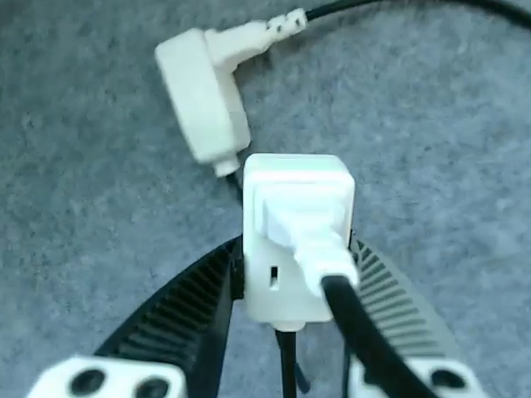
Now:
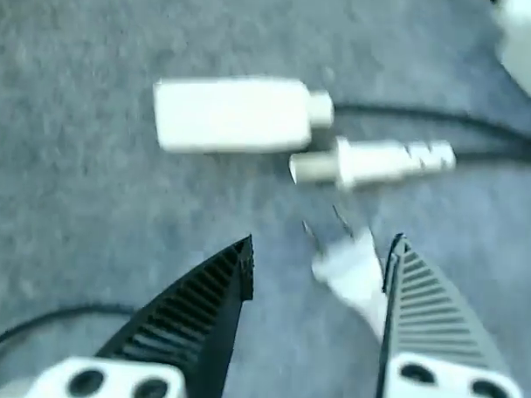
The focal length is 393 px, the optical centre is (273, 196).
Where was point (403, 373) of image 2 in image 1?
on the gripper
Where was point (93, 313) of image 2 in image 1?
[456, 3]
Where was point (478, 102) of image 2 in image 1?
out of view
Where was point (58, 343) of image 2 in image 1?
[397, 30]
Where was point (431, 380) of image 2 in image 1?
on the gripper
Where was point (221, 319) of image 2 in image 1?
on the gripper
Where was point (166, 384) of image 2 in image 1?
on the gripper
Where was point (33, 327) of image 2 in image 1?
[373, 4]
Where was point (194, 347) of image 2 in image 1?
on the gripper
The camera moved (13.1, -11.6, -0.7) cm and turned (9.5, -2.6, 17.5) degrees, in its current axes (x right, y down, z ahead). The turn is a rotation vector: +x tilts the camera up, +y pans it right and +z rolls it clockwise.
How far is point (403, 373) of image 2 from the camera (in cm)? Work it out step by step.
In image 1: it moves with the camera, so can't triangulate
Estimated depth ~ 7.5 cm
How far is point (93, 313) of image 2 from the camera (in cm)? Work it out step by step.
In image 1: (456, 3)
Lens distortion: small
Without the rotation = (456, 3) rotated by (-9.5, 2.6, -17.5) degrees = (410, 30)
Parallax in x = 410 - 93 = 317 px
Pixels from centre = 410 - 273 = 137 px
Depth = (focal length * move right - pixels from centre * move ahead) / parallax = (393 * 13.1 - 137 * (-0.7)) / 317 = (5148.3 - (-95.9)) / 317 = 5244.2 / 317 = 16.5 cm
